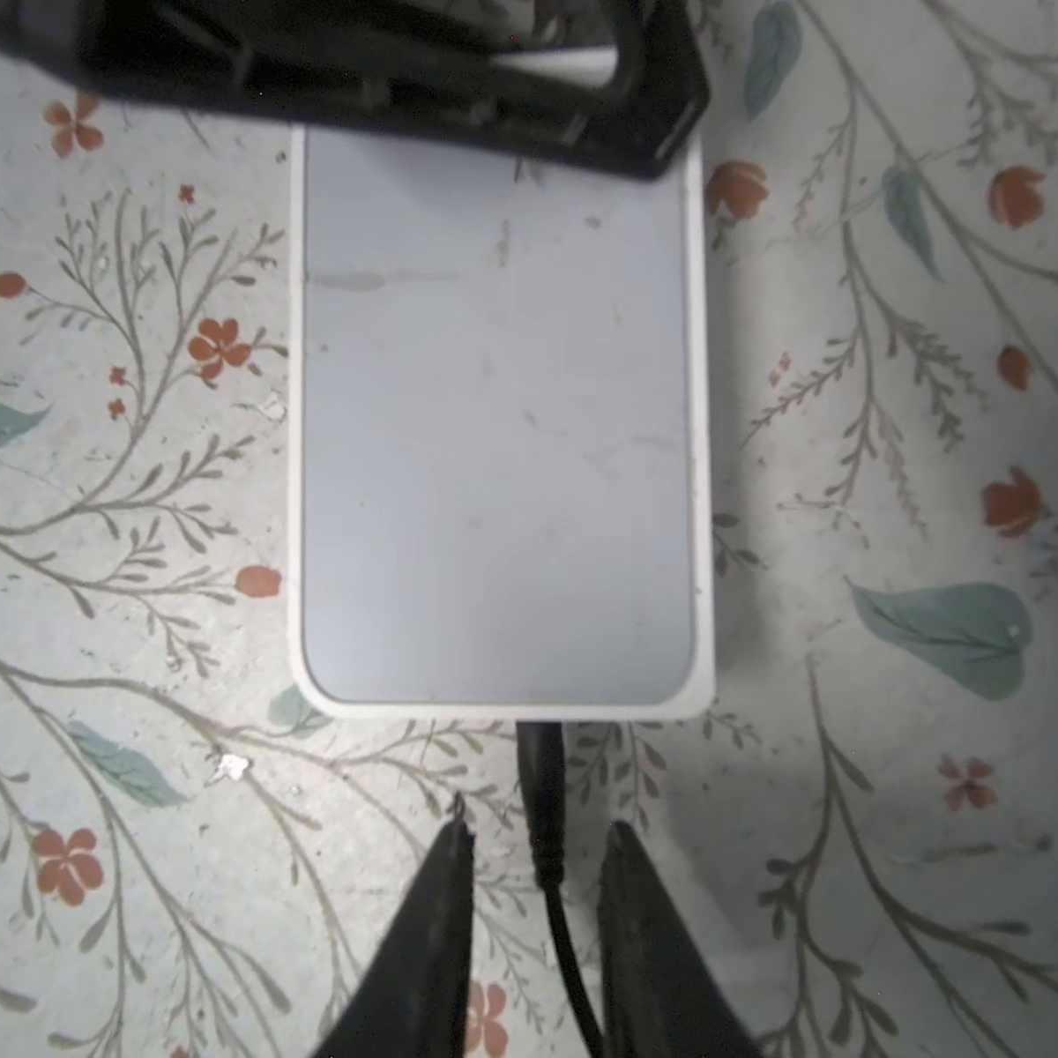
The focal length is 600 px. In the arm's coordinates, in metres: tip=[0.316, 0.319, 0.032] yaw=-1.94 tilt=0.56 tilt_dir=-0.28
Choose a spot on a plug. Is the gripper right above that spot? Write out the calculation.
Plug: at (540, 761)
Going straight down, the gripper lands at: (534, 821)
Offset right in the image ~ 0.001 m
Offset up in the image ~ 0.011 m
Image right, in the arm's axes = (cos(yaw), sin(yaw)) = (cos(-1.94), sin(-1.94)) = (-0.361, -0.933)
Image up, in the arm's axes = (-sin(yaw), cos(yaw)) = (0.933, -0.361)
Move = offset right * image right + offset up * image up = 0.001 * (-0.361, -0.933) + 0.011 * (0.933, -0.361) = (0.010, -0.005) m
New position = tip + move = (0.316, 0.319) + (0.010, -0.005) = (0.326, 0.314) m
Distance to move = sqrt(0.010**2 + (-0.005)**2) = 0.011 m
Lined up (within 0.02 m)? 0.011 < 0.02, so yes
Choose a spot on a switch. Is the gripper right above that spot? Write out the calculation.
Switch: at (500, 439)
Going straight down, the gripper lands at: (534, 821)
Offset right in the image ~ -0.004 m
Offset up in the image ~ 0.063 m
Image right, in the arm's axes = (cos(yaw), sin(yaw)) = (cos(-1.94), sin(-1.94)) = (-0.361, -0.933)
Image up, in the arm's axes = (-sin(yaw), cos(yaw)) = (0.933, -0.361)
Move = offset right * image right + offset up * image up = -0.004 * (-0.361, -0.933) + 0.063 * (0.933, -0.361) = (0.060, -0.019) m
New position = tip + move = (0.316, 0.319) + (0.060, -0.019) = (0.376, 0.300) m
Distance to move = sqrt(0.060**2 + (-0.019)**2) = 0.063 m
Lined up (within 0.02 m)? 0.063 >= 0.02, so no
